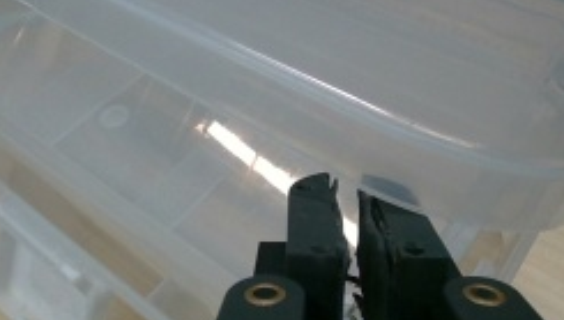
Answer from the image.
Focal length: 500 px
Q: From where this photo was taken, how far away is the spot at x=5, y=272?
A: About 0.235 m.
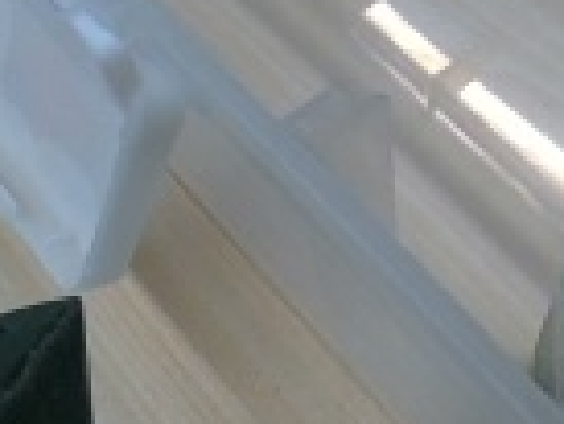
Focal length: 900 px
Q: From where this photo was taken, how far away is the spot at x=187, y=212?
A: About 0.240 m.
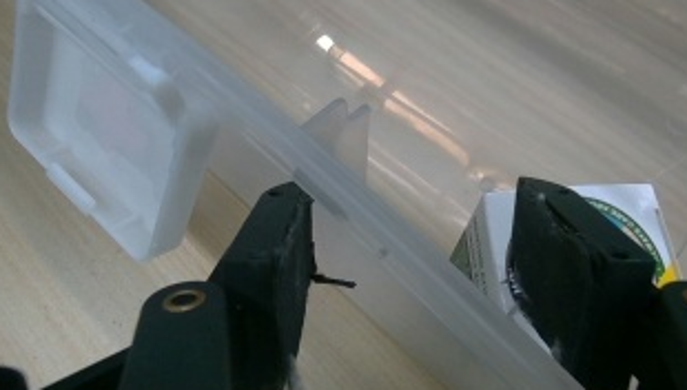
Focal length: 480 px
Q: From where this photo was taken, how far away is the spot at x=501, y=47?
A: About 0.222 m.
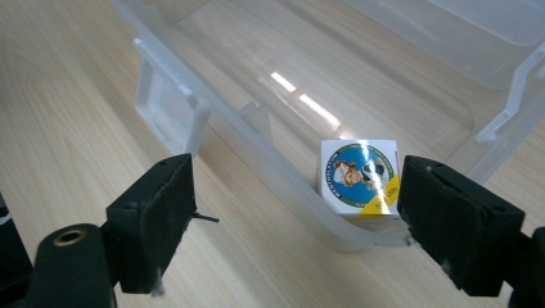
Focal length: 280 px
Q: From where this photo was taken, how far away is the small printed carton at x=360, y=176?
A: About 0.157 m.
